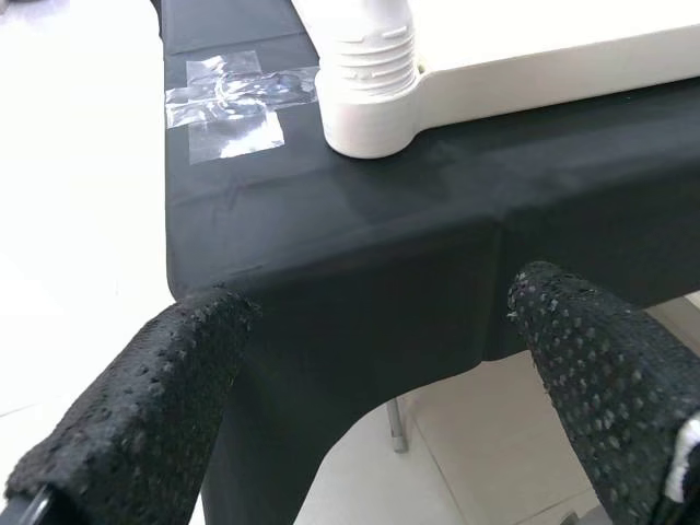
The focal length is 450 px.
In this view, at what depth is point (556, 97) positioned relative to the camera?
0.951ft

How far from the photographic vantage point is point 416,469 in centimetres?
76.9

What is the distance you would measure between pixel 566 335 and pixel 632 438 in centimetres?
2.1

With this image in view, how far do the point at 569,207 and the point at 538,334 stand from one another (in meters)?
0.207

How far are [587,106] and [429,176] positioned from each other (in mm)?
142

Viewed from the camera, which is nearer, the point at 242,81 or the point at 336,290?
the point at 336,290

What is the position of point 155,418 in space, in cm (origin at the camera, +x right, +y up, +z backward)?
(-2.7, -2.1, -6.1)

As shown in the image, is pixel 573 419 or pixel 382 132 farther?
pixel 382 132

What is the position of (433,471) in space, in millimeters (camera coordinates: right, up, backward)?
(137, -358, -767)

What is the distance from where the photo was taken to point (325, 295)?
0.243 metres

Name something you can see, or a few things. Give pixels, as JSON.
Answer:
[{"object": "thread rings", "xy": [368, 55]}]

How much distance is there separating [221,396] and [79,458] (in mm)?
32

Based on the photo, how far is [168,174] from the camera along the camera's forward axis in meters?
0.276

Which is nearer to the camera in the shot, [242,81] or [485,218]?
[485,218]

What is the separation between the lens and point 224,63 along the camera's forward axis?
0.367 meters

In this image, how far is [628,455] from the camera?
0.209ft

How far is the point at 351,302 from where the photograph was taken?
0.253m

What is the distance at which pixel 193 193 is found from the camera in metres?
0.265
